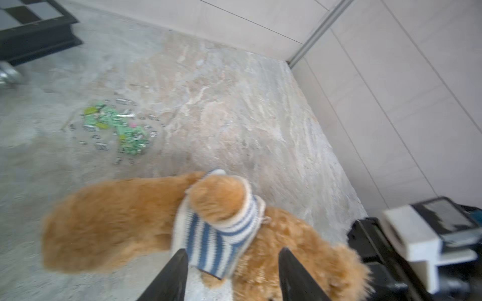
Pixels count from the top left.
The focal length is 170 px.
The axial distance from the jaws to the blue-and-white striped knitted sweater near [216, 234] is 1.5 inches.
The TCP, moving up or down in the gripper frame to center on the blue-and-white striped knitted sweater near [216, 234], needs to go 1.1 inches down.
